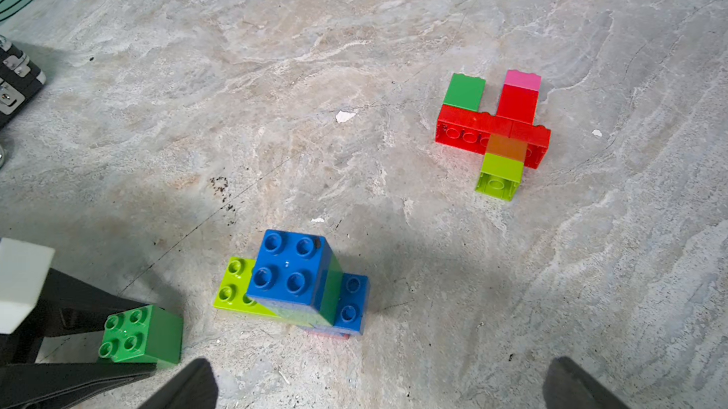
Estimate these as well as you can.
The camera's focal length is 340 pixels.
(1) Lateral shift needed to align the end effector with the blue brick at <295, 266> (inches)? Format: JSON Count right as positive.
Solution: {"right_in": -1.5}
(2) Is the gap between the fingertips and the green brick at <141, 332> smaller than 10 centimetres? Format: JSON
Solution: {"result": false}
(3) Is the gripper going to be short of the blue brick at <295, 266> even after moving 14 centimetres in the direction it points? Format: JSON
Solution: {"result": false}
